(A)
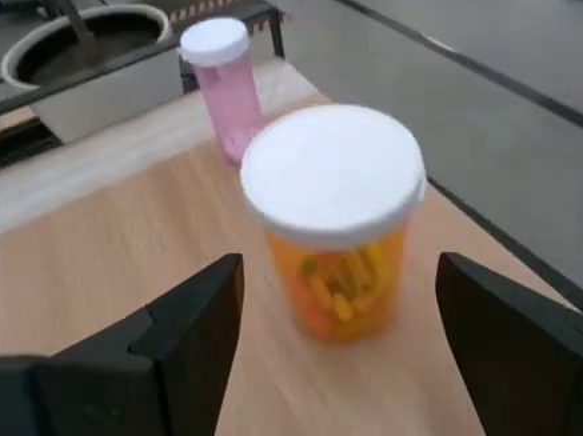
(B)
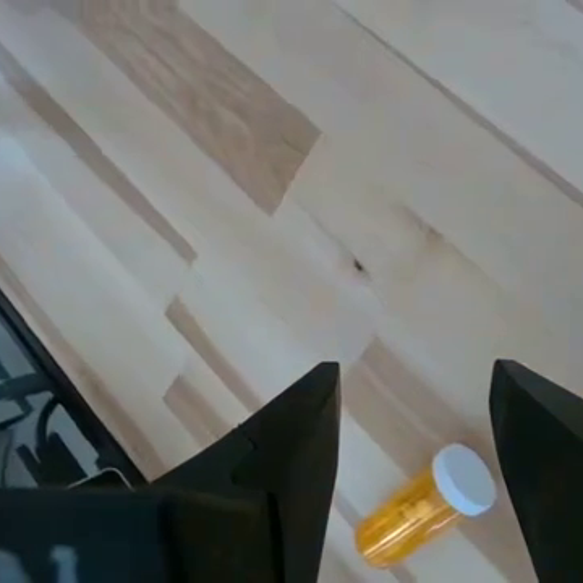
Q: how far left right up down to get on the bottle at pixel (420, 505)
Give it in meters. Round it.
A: Right 0.01 m and down 0.10 m.
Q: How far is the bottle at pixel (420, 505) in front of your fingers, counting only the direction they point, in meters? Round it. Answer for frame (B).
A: Approx. 0.07 m.
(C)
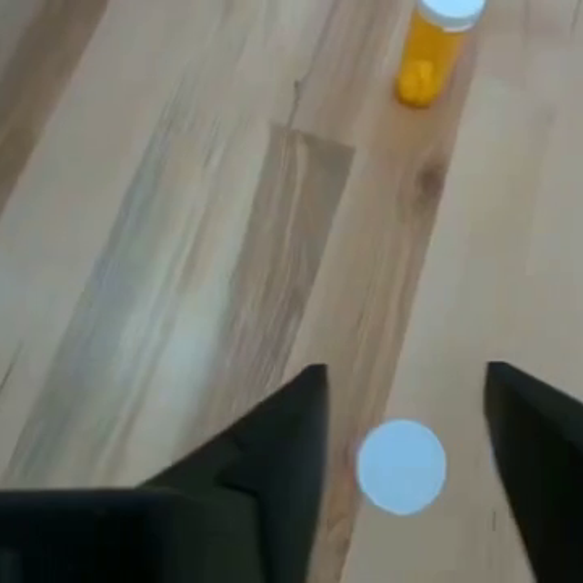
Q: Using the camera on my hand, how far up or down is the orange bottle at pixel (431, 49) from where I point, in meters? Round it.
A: Up 0.08 m.
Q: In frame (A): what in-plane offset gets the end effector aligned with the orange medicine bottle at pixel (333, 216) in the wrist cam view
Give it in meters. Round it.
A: Left 0.00 m and up 0.02 m.
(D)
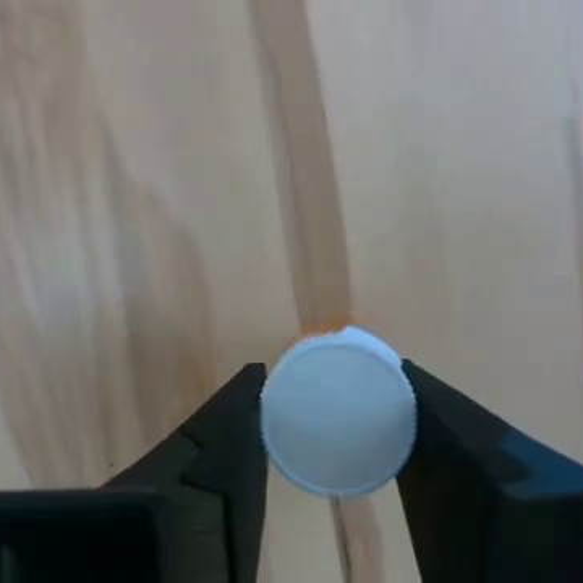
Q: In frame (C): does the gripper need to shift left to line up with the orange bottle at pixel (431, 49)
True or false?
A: False.
